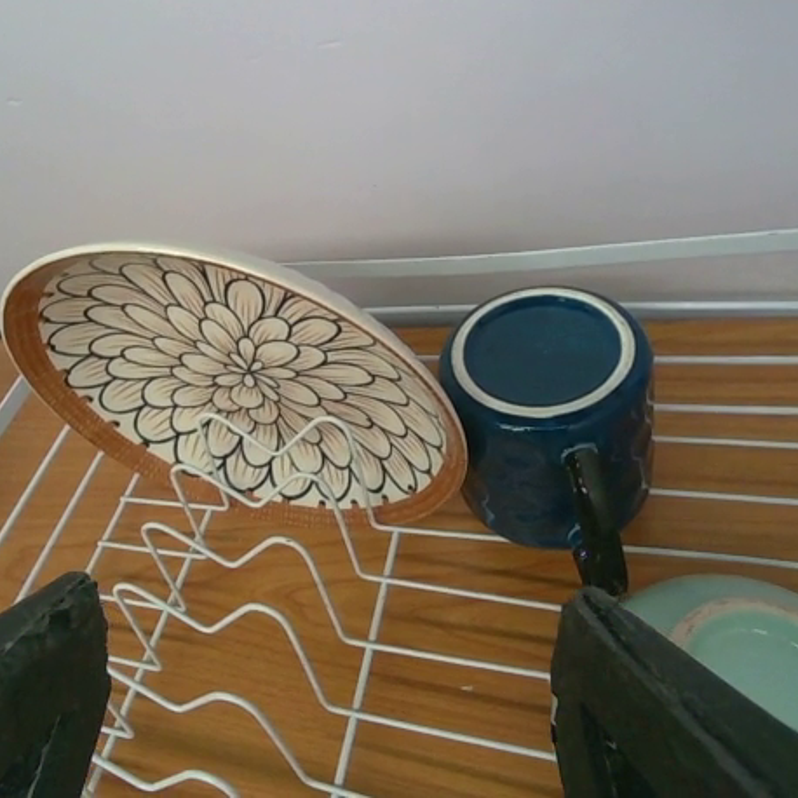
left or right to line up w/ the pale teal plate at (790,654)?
Pretty sure it's right.
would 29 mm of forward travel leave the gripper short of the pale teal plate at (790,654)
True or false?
true
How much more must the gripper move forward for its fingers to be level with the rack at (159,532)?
About 24.6 cm along the axis.
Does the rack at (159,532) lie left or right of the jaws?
My answer: left.
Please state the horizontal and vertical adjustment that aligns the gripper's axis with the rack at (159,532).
You'd move 10.5 cm left and 19.8 cm down.
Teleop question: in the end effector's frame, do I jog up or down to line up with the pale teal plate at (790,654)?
Shift down.
